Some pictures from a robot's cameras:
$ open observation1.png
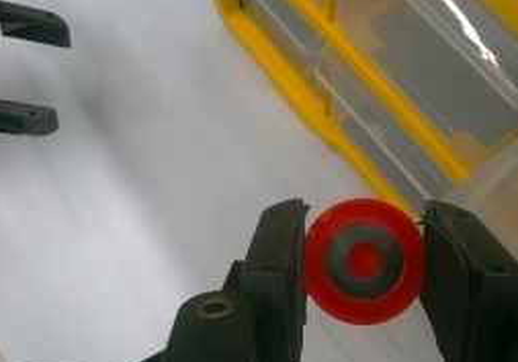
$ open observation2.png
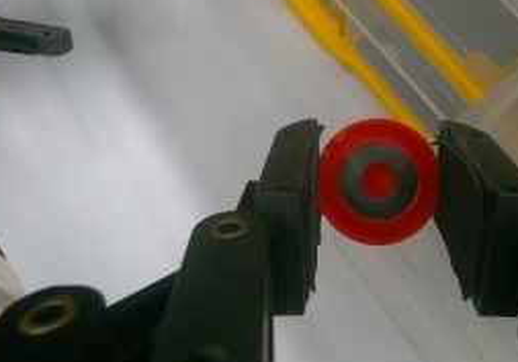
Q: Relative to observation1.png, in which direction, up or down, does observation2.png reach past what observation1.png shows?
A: down
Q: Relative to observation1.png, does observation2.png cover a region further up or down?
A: down
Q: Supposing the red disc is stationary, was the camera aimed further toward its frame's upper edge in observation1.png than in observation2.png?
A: yes
